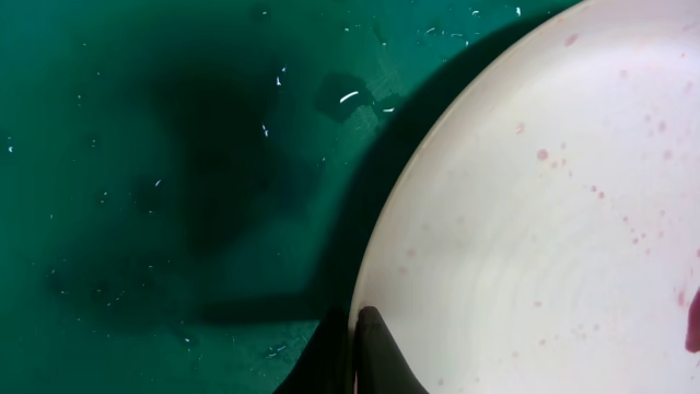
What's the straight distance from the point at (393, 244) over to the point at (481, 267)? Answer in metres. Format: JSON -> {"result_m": 0.029}
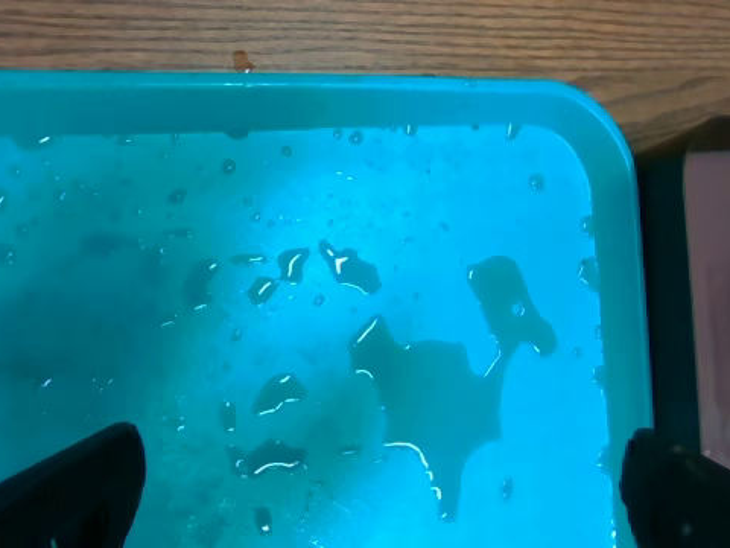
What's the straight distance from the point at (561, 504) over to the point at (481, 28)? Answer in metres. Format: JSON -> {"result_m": 0.218}
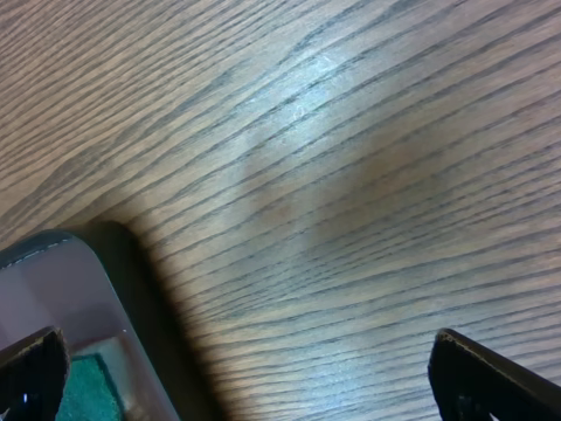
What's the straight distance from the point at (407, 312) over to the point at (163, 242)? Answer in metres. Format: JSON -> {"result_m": 0.135}
